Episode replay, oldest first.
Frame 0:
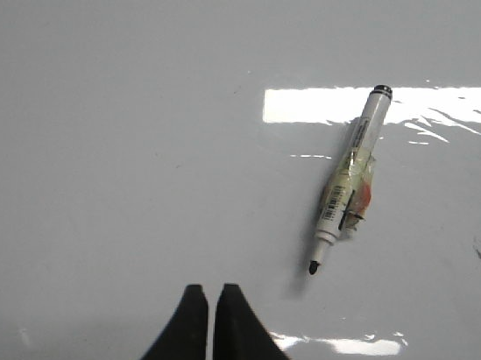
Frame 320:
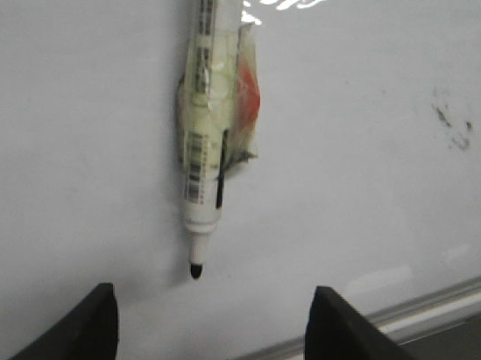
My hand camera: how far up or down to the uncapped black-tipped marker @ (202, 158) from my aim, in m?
Move 0.033 m up.
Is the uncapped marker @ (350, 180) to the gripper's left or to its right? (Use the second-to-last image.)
I'm going with right.
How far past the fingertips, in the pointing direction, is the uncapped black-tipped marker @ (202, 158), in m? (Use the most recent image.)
Roughly 0.039 m.
